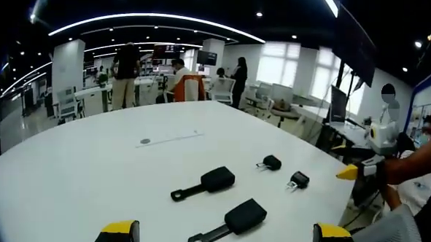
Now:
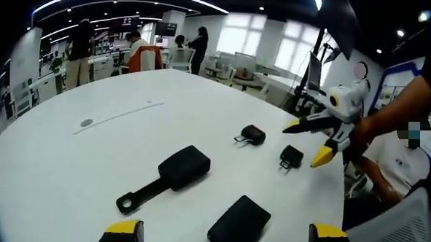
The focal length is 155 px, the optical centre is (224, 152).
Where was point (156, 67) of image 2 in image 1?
[199, 96]
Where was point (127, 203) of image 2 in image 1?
[178, 195]
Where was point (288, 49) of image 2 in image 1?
[323, 77]
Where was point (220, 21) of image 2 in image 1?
[258, 50]
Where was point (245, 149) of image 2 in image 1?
[264, 172]
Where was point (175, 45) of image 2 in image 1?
[216, 75]
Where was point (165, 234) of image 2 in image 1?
[199, 215]
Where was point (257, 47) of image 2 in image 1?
[294, 77]
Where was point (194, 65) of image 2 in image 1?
[235, 95]
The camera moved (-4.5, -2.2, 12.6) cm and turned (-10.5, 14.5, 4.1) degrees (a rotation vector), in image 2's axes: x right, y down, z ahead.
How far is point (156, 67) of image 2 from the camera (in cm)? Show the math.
In image 1: (199, 96)
Lens distortion: too large to triangulate
Depth ≈ 220.3 cm
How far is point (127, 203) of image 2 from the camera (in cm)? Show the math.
In image 1: (178, 195)
Lens distortion: too large to triangulate
Depth ≈ 17.3 cm
